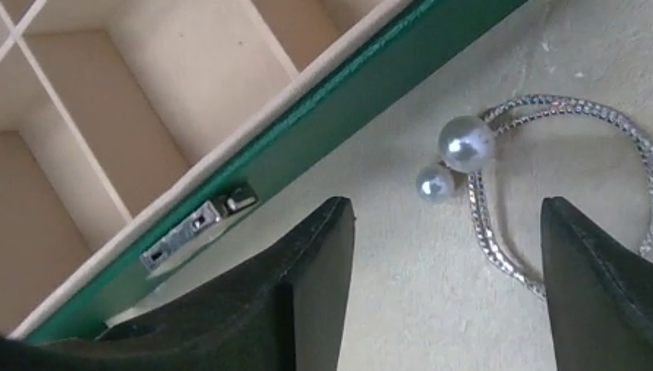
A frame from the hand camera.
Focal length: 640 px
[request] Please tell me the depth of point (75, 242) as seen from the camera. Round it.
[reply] Around 28cm.
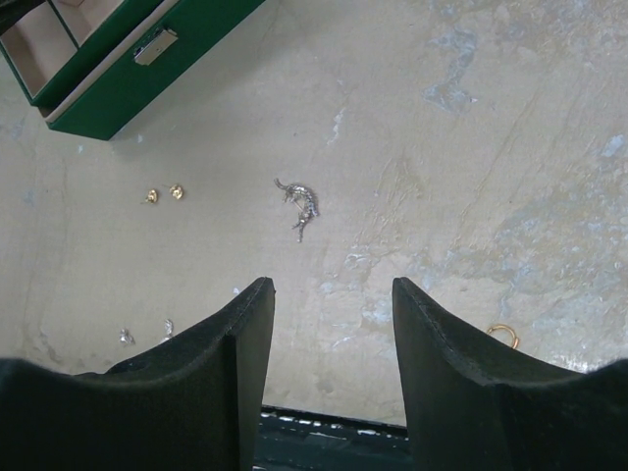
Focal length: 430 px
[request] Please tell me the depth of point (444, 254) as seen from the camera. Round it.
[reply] Around 30cm.
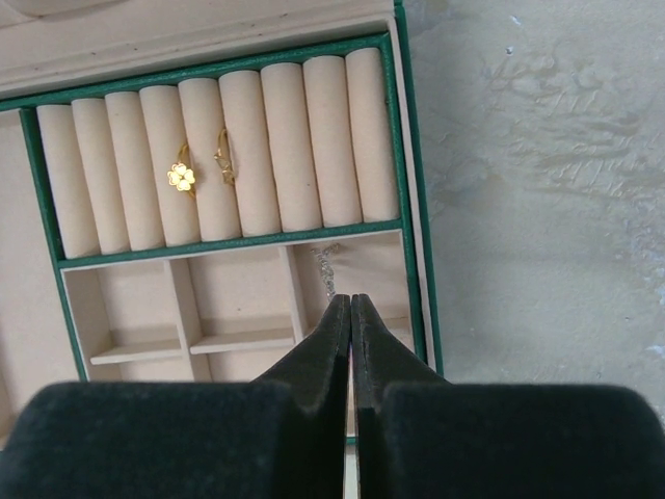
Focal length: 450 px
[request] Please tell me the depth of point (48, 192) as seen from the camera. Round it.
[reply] Around 19cm.
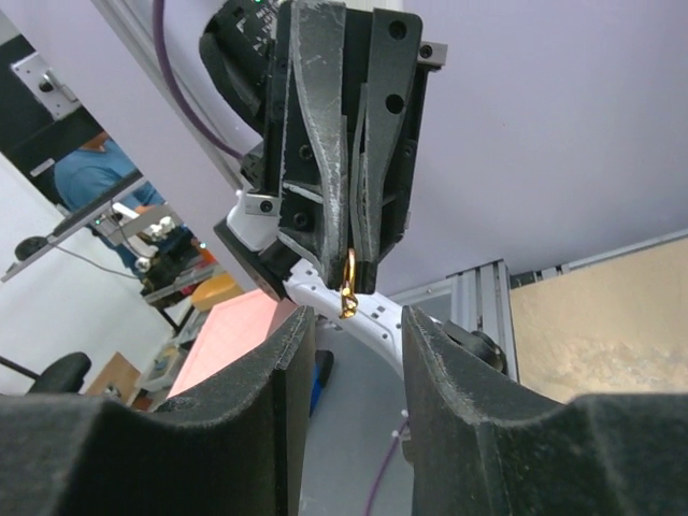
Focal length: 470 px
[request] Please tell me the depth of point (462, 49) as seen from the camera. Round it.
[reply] Around 56cm.
